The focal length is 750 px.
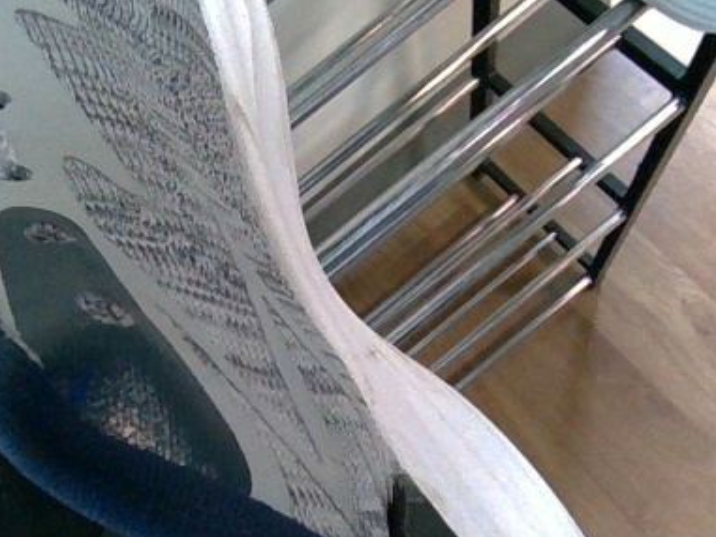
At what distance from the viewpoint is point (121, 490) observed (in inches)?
2.45

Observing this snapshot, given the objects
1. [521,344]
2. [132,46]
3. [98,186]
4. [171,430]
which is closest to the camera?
[171,430]

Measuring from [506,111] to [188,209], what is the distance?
224mm

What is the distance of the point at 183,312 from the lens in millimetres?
83

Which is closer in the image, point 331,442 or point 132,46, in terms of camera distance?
point 331,442

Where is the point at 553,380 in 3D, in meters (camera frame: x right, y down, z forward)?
(0.191, 0.111, 0.746)

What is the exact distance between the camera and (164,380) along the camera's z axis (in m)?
0.072

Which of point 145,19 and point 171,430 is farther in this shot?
point 145,19

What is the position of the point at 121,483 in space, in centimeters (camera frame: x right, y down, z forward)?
(-2.1, 1.9, 6.2)

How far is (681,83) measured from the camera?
1.648ft

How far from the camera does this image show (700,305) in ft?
2.459

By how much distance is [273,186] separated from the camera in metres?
0.142

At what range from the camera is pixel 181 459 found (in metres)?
0.067

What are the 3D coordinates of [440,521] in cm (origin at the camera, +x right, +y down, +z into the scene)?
(0.9, 2.7, 8.0)

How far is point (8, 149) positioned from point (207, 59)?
0.203 ft

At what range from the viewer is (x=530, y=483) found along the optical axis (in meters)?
0.134

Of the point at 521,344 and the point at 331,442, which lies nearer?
the point at 331,442

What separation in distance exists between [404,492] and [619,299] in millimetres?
726

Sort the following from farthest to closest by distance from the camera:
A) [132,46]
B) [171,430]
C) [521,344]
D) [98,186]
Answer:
[521,344]
[132,46]
[98,186]
[171,430]

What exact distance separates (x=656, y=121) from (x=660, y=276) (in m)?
0.288

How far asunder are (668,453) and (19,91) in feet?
2.356

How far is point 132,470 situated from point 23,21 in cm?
7.3

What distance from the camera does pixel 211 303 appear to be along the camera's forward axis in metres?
0.089
